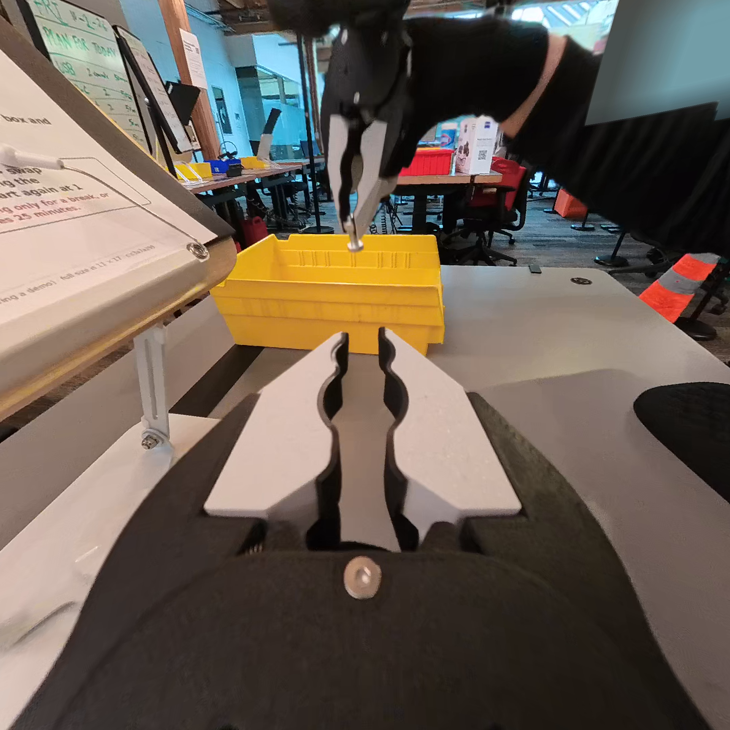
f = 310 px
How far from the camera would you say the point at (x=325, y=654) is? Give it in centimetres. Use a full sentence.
The estimated depth of the point at (x=325, y=654) from the camera is 4cm.
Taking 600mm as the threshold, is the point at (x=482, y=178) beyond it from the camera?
yes
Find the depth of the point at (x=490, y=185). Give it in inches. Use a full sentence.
The depth of the point at (x=490, y=185) is 61in.
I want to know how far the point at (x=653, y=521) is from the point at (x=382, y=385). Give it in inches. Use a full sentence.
distance from the point at (x=653, y=521) to the point at (x=382, y=385) is roughly 10in
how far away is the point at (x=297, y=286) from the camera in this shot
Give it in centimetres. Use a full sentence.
The point at (x=297, y=286) appears at a camera distance of 35cm.
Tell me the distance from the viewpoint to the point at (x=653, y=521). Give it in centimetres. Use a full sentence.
The camera is separated from the point at (x=653, y=521) by 22cm.
